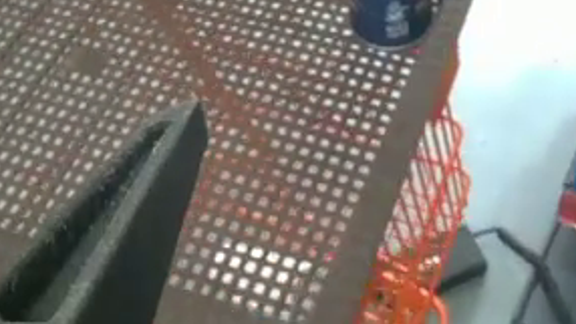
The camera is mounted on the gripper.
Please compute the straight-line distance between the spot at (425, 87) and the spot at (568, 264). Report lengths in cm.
Somewhere around 86.6cm.
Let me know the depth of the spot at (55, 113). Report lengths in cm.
The spot at (55, 113) sits about 52.2cm away.
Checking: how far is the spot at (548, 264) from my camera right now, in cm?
The spot at (548, 264) sits about 113.0cm away.
